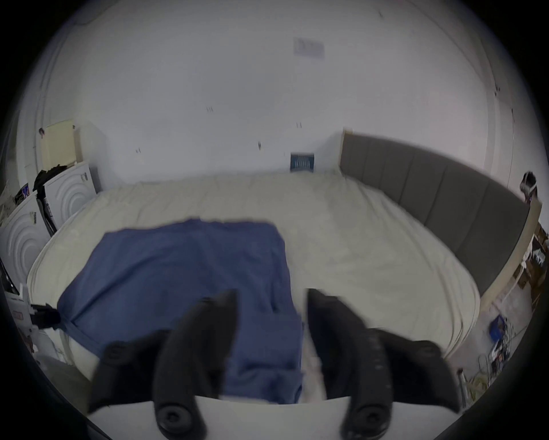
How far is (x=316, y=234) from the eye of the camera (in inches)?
17.88

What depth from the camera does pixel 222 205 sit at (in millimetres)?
604

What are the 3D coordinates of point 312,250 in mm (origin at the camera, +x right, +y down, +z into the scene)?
(95, 77, 401)

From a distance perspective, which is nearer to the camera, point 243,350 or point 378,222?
point 243,350

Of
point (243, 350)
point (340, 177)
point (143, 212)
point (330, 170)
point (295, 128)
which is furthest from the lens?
point (330, 170)

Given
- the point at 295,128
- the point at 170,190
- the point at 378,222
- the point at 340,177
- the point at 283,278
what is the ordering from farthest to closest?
the point at 295,128 > the point at 340,177 > the point at 170,190 > the point at 378,222 > the point at 283,278

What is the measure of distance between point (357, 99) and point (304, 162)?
0.681m

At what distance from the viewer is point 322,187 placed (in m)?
0.774

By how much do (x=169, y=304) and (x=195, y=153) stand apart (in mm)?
1063

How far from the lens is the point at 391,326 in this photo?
21.2cm

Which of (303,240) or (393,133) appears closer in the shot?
(303,240)

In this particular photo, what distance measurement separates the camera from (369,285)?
30.1 centimetres

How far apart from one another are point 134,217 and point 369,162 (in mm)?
1149

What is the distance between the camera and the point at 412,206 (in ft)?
1.542

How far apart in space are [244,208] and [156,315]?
0.440 metres

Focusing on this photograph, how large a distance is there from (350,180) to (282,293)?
80.1 cm

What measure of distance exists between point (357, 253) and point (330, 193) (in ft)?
1.220

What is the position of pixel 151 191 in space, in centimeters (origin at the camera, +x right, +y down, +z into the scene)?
(-74.3, -17.5, 78.8)

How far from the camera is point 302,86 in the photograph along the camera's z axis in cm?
85.9

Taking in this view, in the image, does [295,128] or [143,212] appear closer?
[143,212]

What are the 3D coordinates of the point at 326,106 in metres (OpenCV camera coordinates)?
(0.367, -0.815, 0.941)

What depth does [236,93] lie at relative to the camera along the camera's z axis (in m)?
0.847

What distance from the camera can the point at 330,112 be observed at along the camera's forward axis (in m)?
0.966
